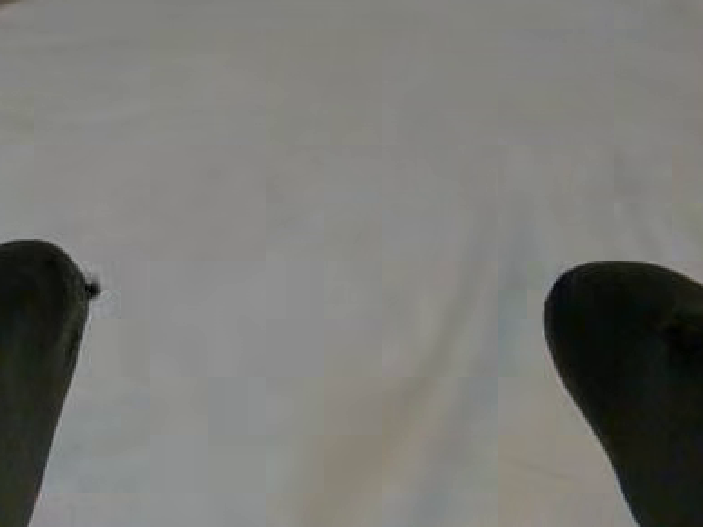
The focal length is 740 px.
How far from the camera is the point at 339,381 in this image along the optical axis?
1.019 ft

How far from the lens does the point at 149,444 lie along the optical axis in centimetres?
27.8

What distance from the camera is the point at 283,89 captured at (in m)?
0.499

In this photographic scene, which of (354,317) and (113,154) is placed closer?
(354,317)

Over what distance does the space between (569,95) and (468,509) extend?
13.64 inches

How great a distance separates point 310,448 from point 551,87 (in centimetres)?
35.3

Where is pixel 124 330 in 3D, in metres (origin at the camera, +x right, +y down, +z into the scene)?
(-0.101, 0.030, 0.318)

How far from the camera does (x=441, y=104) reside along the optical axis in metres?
0.501

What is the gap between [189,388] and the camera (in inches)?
11.77

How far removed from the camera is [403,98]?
0.503m

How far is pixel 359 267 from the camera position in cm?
36.5

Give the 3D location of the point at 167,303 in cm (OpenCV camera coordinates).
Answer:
(-8.5, 1.9, 33.4)

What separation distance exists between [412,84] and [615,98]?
14.0 cm

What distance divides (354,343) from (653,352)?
247mm

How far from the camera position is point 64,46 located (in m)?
0.522

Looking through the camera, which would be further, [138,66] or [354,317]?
[138,66]

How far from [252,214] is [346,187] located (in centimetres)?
5.9

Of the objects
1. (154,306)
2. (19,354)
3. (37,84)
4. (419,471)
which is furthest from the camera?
(37,84)

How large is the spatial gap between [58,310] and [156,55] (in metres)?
0.474

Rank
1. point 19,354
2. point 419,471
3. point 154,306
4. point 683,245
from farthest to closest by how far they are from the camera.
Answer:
point 683,245 → point 154,306 → point 419,471 → point 19,354

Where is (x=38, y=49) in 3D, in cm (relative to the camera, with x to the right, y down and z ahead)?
(-23.1, -15.8, 51.3)

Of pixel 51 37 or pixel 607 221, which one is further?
pixel 51 37

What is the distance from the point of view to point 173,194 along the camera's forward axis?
0.396m
